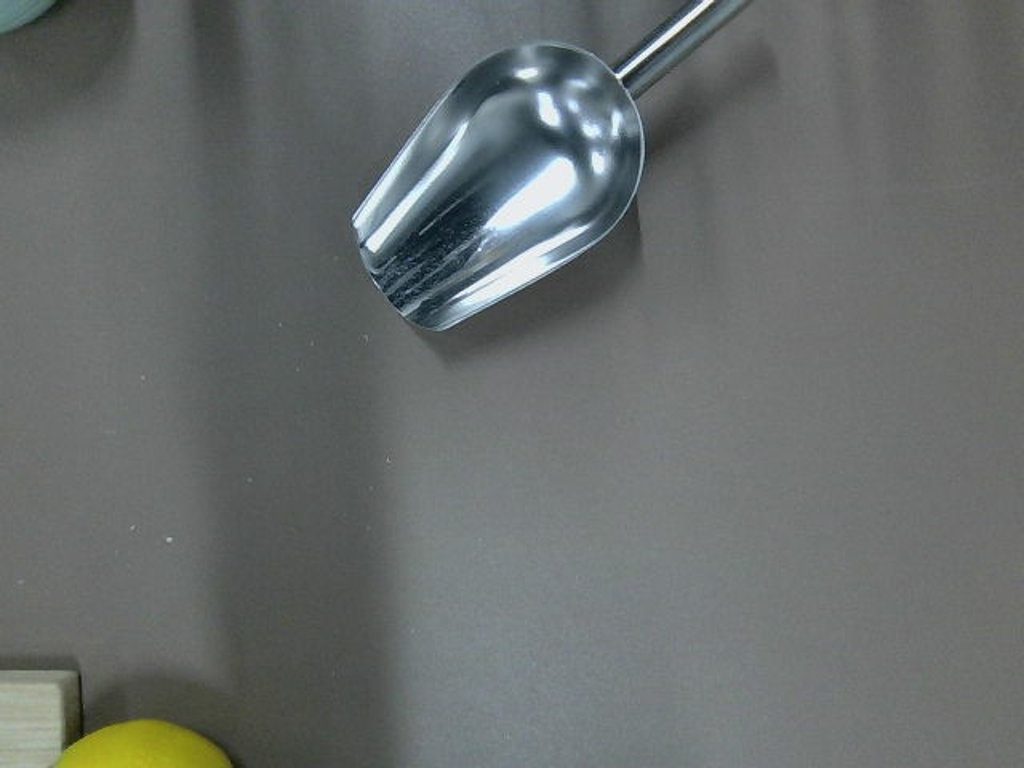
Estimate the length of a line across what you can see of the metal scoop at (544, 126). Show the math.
Actual size ≈ 9.4 cm
Endpoints: (482, 60), (625, 211)
Size in the image = √((625 - 482)² + (211 - 60)²) = 208 px
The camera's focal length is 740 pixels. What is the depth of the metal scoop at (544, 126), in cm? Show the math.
Distance from the camera = focal length × actual size / size in the image = 740 × 9.4 / 208 = 33.4 cm
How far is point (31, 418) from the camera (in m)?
0.376
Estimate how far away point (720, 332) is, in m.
0.369
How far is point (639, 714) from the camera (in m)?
0.372
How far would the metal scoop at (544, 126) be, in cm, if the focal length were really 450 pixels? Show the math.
Distance from the camera = focal length × actual size / size in the image = 450 × 9.4 / 208 = 20.3 cm
